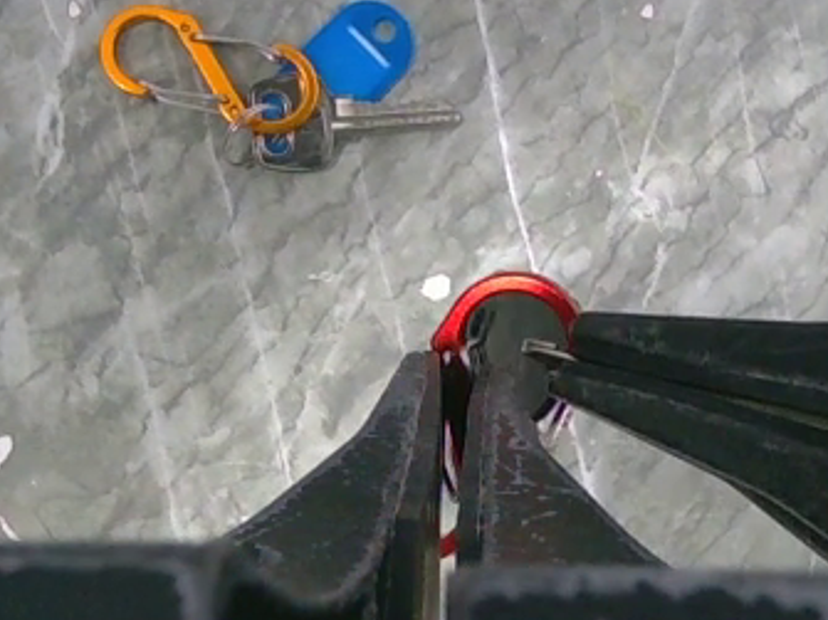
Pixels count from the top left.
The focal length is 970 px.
Q: Which edge of the photo, left or right, is the orange clip farther from?
A: right
Q: Spin the picture half a turn in its own plane. Which side of the orange clip is the blue key at column 367, row 55 on then, right or left?
A: left
